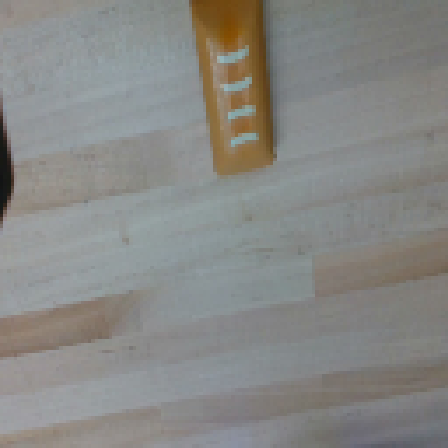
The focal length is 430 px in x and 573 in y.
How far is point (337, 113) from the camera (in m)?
0.329
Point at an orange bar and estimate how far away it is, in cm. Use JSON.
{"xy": [232, 92], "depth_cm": 30.1}
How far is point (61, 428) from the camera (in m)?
0.446
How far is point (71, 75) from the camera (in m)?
0.317
